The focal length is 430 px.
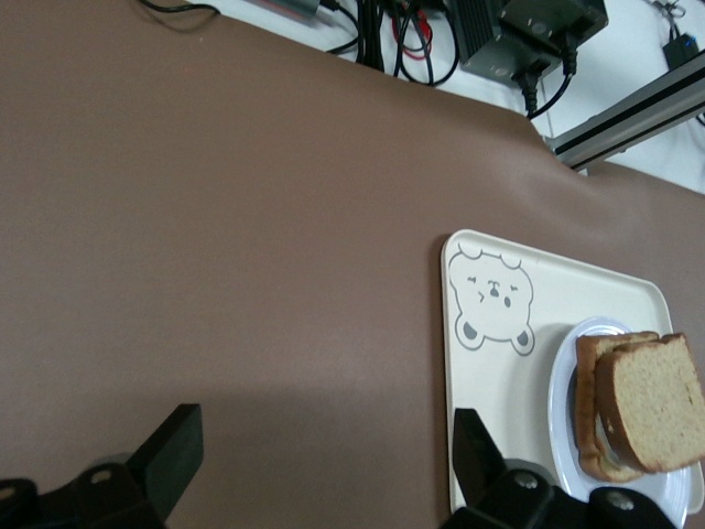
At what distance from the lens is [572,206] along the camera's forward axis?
51.4cm

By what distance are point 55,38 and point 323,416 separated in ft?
1.020

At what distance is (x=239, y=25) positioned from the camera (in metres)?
0.354

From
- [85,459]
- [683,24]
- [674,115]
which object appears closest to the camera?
[85,459]

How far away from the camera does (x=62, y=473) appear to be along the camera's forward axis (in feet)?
0.733

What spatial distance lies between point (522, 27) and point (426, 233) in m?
0.264

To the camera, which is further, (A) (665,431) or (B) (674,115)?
(B) (674,115)

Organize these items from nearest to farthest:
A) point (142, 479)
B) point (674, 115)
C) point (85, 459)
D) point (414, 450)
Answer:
point (142, 479) → point (85, 459) → point (414, 450) → point (674, 115)

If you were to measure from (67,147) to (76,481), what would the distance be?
0.236 m

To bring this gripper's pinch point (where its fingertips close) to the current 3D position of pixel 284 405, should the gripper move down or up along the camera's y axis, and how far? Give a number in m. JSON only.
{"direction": "down", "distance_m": 0.030}

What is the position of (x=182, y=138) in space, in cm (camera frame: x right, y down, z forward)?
(-12.4, -9.4, 30.4)

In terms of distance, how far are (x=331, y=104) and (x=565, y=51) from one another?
0.934 ft

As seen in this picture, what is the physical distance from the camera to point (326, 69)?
0.388 m

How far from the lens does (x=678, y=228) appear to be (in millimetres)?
659

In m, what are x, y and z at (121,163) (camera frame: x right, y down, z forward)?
(-0.154, -0.070, 0.279)

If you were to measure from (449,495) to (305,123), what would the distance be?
1.064 ft

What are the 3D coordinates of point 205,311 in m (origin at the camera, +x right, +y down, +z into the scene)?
(-0.099, 0.028, 0.281)

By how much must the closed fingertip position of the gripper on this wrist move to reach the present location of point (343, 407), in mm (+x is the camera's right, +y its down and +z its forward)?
(1, 38, 147)

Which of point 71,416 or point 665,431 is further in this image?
point 665,431

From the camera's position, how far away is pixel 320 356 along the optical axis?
31.3cm

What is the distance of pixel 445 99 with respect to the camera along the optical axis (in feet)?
1.479

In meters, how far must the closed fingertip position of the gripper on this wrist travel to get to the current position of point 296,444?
0.139

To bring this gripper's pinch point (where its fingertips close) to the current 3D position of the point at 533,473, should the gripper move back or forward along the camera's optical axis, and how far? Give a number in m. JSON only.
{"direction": "back", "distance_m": 0.056}

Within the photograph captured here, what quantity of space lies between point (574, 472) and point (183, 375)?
1.212 feet

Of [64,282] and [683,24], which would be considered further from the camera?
[683,24]

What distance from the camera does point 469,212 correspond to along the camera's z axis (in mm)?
432

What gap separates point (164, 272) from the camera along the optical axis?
275mm
